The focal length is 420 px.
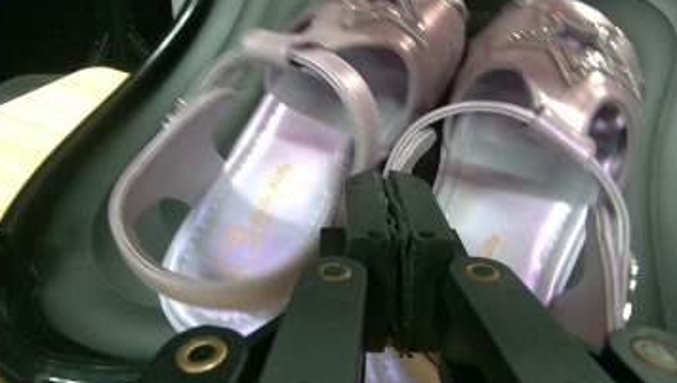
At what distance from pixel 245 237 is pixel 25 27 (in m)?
1.89

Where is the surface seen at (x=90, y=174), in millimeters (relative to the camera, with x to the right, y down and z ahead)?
(-111, -8, 187)

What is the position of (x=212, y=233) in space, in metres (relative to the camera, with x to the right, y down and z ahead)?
(-0.047, 0.016, 0.157)

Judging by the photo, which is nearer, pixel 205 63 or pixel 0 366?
pixel 0 366

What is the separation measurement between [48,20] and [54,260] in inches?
73.19

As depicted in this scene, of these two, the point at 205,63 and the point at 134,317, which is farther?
the point at 205,63

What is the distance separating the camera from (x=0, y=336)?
5.76 inches

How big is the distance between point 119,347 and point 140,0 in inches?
79.30

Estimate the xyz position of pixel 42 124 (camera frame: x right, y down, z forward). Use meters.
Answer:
(-0.297, -0.067, 0.418)

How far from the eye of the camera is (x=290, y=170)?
16.5 cm

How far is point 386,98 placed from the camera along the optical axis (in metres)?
0.16

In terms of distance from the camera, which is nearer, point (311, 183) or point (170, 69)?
point (311, 183)

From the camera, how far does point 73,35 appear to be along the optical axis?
1673mm

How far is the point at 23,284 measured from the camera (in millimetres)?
160

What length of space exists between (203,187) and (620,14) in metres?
0.22

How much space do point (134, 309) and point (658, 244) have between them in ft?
0.66

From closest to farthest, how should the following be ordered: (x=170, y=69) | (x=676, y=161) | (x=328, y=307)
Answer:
(x=328, y=307) → (x=676, y=161) → (x=170, y=69)

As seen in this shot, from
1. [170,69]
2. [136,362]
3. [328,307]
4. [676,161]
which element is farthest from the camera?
[170,69]

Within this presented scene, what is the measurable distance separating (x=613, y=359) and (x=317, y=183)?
4.61 inches

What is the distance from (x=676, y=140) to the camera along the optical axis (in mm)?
172

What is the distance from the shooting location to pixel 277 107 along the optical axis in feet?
0.57

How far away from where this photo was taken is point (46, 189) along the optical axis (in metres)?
0.18

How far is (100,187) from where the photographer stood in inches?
7.35
